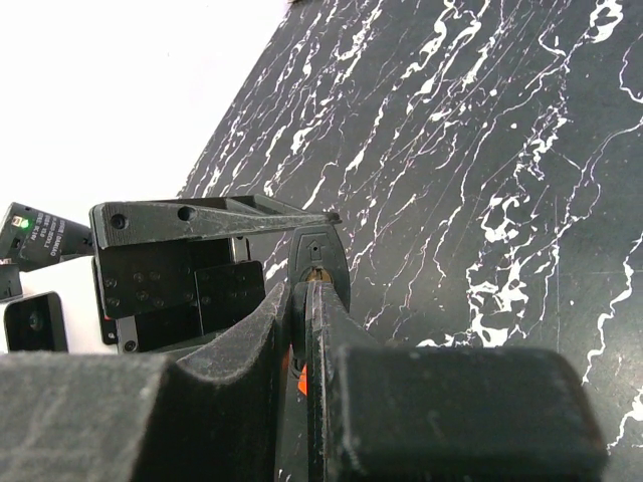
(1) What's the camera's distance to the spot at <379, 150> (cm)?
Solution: roughly 43.5 cm
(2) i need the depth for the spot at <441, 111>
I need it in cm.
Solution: roughly 40.0 cm
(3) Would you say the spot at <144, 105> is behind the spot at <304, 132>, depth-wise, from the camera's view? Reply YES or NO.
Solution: YES
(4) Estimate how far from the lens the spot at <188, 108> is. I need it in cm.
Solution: roughly 70.8 cm
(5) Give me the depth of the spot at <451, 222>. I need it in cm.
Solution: roughly 34.3 cm
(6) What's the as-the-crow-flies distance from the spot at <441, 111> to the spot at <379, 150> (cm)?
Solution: roughly 7.5 cm
